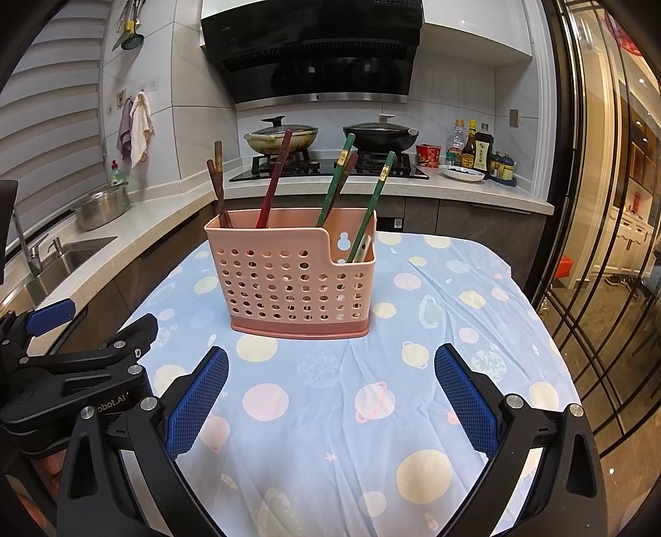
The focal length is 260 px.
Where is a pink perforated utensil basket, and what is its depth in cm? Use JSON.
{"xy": [285, 284], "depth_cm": 27.6}
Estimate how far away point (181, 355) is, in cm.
28.1
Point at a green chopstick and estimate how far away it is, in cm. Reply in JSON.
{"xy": [391, 155], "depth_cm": 26.8}
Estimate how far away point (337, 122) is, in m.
1.168
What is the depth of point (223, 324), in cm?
33.5
